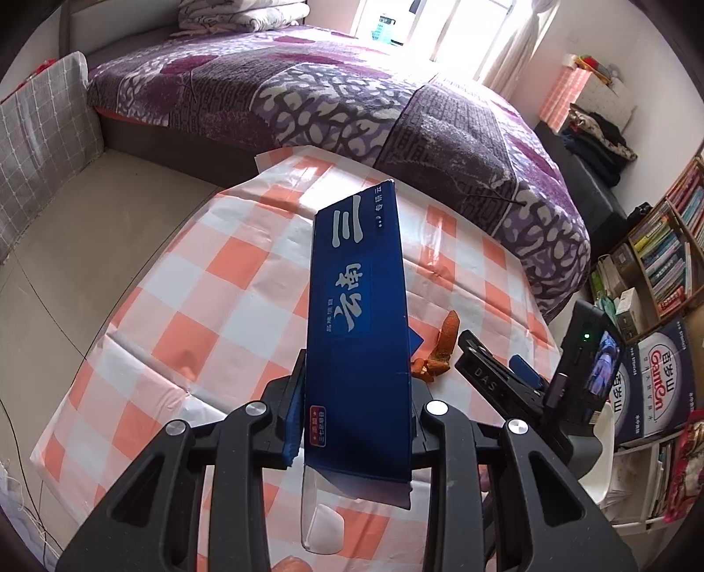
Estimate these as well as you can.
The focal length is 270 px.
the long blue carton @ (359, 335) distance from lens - 4 inches
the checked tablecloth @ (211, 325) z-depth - 10 inches
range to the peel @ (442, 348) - 11 inches
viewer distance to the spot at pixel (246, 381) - 9 inches
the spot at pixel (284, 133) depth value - 18 inches
